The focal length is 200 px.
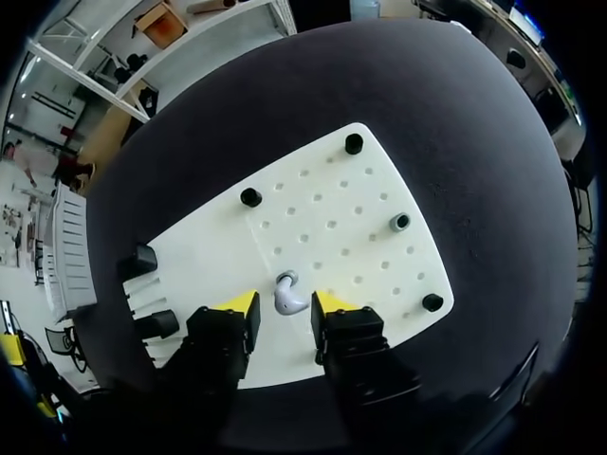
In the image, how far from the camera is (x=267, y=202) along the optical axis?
0.466 ft

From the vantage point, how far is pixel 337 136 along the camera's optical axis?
0.454 ft

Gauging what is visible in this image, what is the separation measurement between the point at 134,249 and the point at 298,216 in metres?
0.196

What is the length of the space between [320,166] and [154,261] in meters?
0.165

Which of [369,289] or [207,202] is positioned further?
[207,202]

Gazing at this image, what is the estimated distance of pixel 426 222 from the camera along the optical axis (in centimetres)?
12.0

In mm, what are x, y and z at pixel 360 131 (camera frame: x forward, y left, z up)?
(136, -52, 69)

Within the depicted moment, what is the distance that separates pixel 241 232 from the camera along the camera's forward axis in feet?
0.470

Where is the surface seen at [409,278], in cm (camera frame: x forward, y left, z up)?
(11.4, -7.8, -3.8)

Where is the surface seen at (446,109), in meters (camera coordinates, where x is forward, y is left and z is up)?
(0.125, -0.146, 0.106)

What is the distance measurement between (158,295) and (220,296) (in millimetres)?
77

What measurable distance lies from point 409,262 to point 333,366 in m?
0.088

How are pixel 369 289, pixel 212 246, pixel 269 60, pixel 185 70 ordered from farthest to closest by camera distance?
pixel 185 70 → pixel 269 60 → pixel 212 246 → pixel 369 289

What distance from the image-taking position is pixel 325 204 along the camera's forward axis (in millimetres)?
133

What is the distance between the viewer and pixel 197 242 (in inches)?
5.93

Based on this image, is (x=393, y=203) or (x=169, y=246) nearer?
(x=393, y=203)

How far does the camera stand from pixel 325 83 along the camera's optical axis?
154 mm

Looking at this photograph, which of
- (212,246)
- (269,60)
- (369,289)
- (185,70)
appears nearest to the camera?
(369,289)

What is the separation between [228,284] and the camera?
0.459ft

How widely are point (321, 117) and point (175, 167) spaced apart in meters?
0.150

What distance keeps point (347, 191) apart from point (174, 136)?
0.197 meters

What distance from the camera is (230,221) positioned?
0.480 ft
